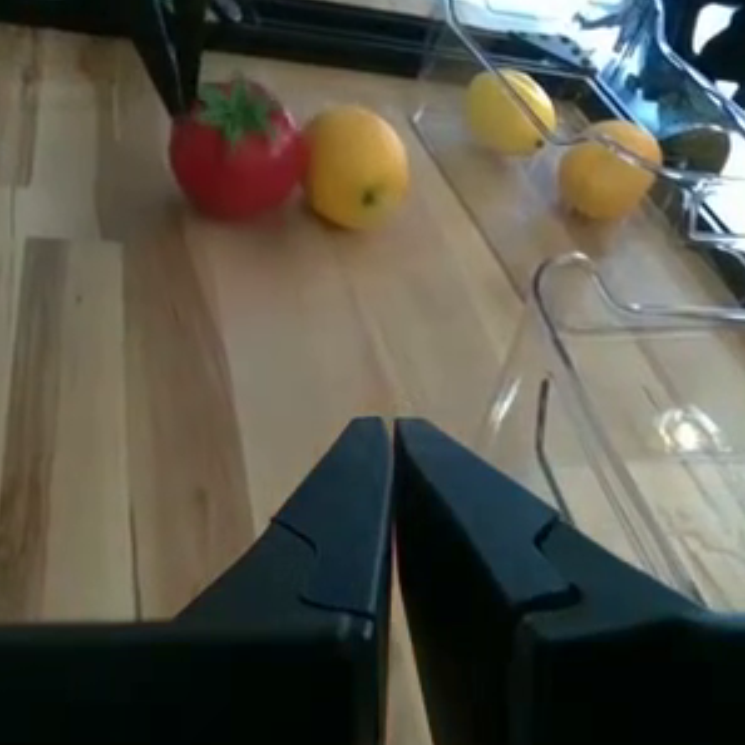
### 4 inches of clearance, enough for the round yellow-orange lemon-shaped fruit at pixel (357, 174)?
yes

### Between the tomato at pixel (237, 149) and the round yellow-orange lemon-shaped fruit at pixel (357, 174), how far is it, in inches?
2.8

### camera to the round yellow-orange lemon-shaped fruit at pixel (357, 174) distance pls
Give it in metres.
0.416

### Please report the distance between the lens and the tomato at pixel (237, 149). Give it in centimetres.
37.2

